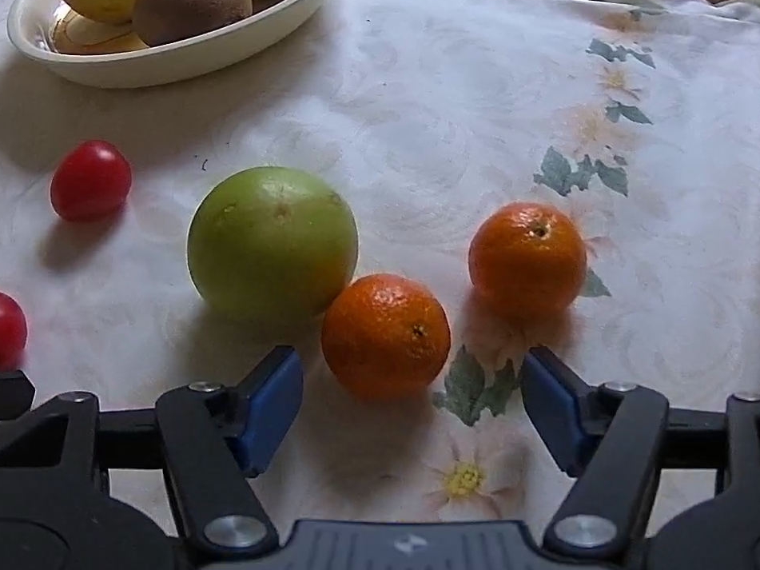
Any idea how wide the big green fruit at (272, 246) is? 49 millimetres.
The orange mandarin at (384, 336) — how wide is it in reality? 34 millimetres.
